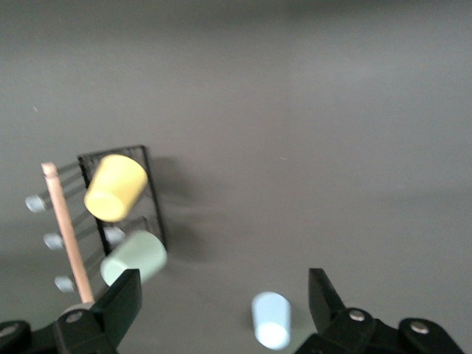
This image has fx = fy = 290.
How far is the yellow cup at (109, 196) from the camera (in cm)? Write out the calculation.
Actual size ≈ 10.6 cm
Opposite edges: (97, 218), (131, 159)
Size in the image = sqrt((131 - 97)^2 + (218 - 159)^2) = 68 px
Distance = focal length * actual size / size in the image = 290 * 10.6 / 68 = 45.2 cm
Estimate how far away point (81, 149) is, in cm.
55.6
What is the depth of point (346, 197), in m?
0.553
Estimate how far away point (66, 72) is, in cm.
51.9
